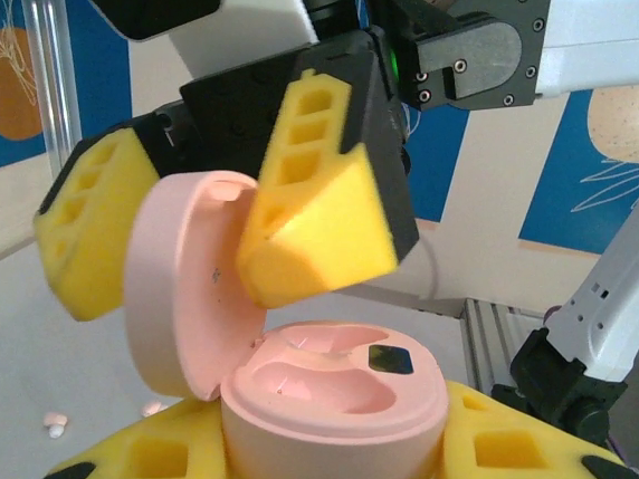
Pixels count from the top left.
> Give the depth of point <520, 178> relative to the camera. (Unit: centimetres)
64.9
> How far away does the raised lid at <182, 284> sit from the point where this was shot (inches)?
2.5
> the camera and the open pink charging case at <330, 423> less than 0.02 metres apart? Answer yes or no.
No
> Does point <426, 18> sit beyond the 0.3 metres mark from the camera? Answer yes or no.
No
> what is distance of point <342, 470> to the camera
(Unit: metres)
0.060
